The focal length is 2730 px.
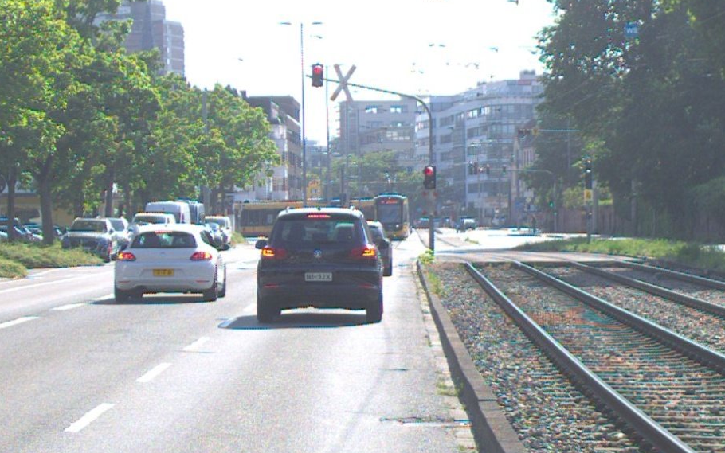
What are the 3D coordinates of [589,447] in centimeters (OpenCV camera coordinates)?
(146, 142, 1760)

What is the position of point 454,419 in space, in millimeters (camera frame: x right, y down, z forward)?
(720, 1510, 21407)

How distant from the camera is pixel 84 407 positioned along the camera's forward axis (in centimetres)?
2199

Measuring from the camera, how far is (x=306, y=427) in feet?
66.1

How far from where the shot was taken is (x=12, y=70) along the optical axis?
77028 millimetres

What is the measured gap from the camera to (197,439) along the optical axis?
61.7 feet

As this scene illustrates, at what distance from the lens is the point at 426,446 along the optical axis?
18.7 metres

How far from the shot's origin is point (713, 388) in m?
24.6

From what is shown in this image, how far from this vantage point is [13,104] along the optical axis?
79406mm

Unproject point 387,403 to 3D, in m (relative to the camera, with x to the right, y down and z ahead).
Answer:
(0.21, 1.48, 23.05)

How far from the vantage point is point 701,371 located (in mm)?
27324

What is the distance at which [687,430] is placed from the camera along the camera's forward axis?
1966 cm
